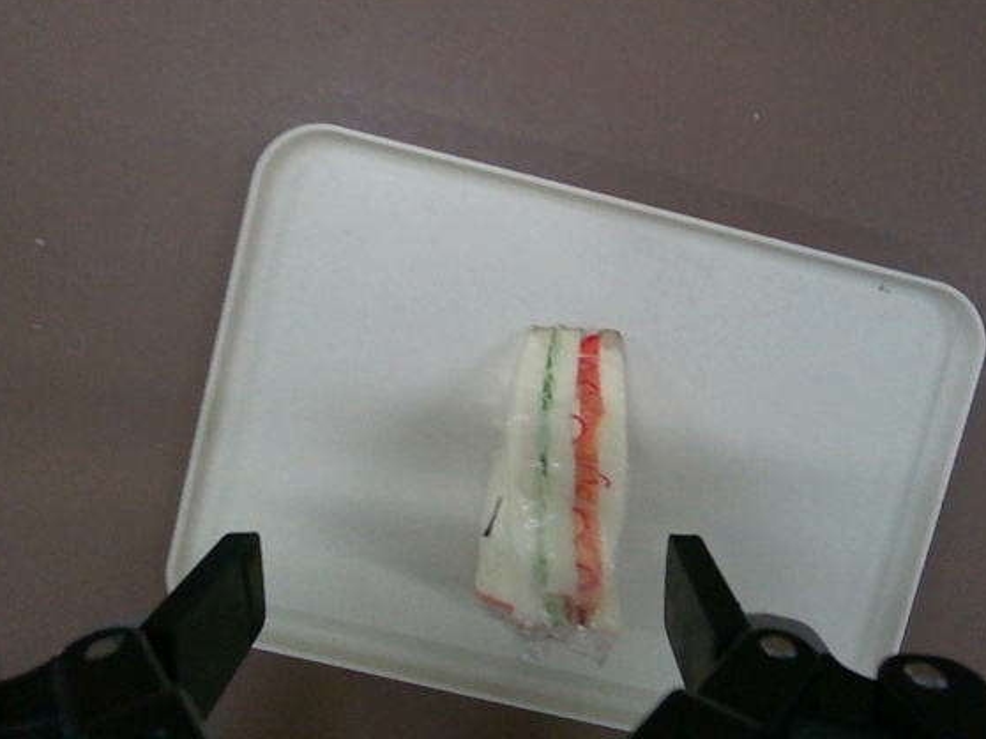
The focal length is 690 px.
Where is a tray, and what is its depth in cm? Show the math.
Location: (801, 380)
Edges: (213, 365), (926, 548)
Size in pixels = sqrt((926 - 213)^2 + (548 - 365)^2) = 736 px
True size: about 38.5 cm
Depth = focal length * true size / size in pixels = 690 * 38.5 / 736 = 36.1 cm
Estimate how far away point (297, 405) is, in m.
0.349
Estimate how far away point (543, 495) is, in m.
0.289
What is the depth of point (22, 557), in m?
0.353
